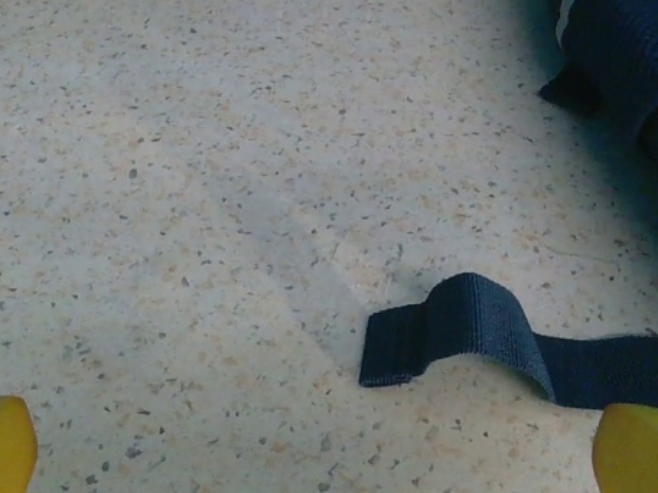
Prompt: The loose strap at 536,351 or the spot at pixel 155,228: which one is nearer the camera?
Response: the loose strap at 536,351

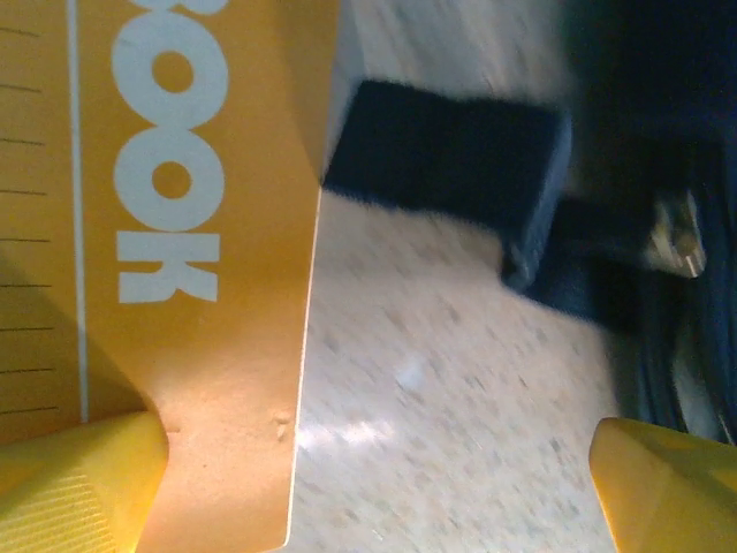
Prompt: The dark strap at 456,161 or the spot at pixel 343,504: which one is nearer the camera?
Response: the dark strap at 456,161

